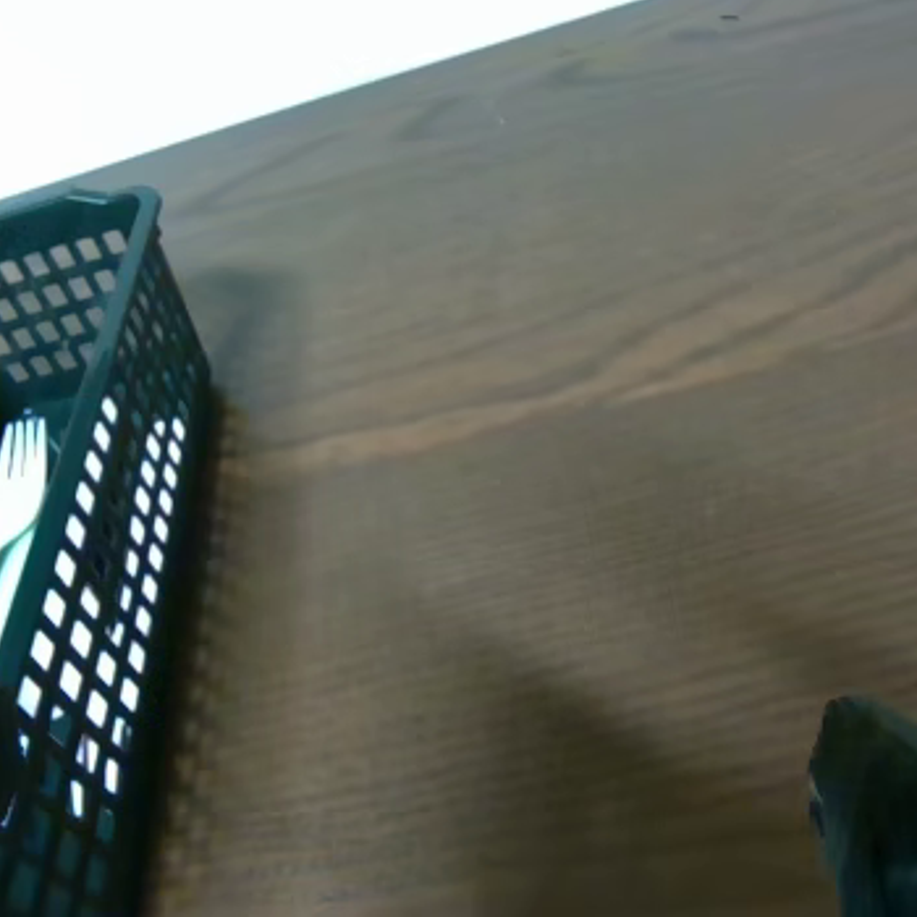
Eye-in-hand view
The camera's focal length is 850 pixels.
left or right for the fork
To grasp the fork, the jaws have to slide left.

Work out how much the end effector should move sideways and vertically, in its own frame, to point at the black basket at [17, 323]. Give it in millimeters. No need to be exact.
To center the black basket at [17, 323] on the tool axis, the gripper moves 170 millimetres to the left and 34 millimetres down.

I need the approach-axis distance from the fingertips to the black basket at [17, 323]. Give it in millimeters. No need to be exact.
Projected onto the approach axis, the distance from the fingertips to the black basket comes to 279 millimetres.

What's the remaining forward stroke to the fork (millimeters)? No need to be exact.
The fingertips would come level with the fork after a forward move of 242 millimetres.

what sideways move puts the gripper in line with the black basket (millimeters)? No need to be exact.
In the left-right direction, the black basket is displaced from the claw by 170 millimetres to the left.

